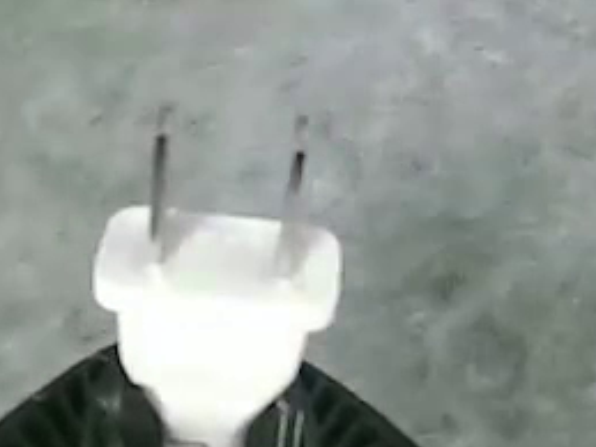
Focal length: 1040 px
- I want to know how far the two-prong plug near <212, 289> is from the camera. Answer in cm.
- In this image, the depth of the two-prong plug near <212, 289> is roughly 11.1 cm.
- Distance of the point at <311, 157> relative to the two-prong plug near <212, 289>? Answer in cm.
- Going straight from the two-prong plug near <212, 289> to the point at <311, 157> covers 12.4 cm.
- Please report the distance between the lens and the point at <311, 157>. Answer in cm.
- By my estimate, the point at <311, 157> is 23.2 cm from the camera.
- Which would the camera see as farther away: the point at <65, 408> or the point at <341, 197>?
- For the point at <65, 408> versus the point at <341, 197>, the deeper object is the point at <341, 197>.
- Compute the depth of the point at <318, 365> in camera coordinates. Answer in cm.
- The camera sees the point at <318, 365> at a depth of 25.2 cm.
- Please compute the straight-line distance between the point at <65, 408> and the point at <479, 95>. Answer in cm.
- In the real scene, the point at <65, 408> and the point at <479, 95> are separated by 15.0 cm, point to point.
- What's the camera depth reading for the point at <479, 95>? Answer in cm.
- The image puts the point at <479, 95> at a depth of 23.9 cm.
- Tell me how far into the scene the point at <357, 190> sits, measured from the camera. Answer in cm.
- The point at <357, 190> is at a depth of 23.6 cm.
